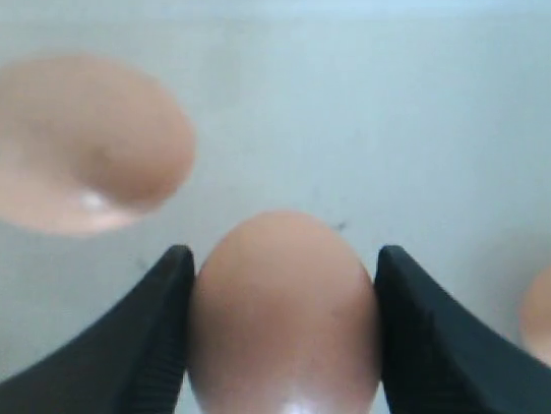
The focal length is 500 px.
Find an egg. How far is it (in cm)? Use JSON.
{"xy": [285, 312], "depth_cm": 9.2}
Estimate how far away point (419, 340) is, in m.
0.090
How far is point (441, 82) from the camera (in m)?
0.193
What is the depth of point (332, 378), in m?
0.090
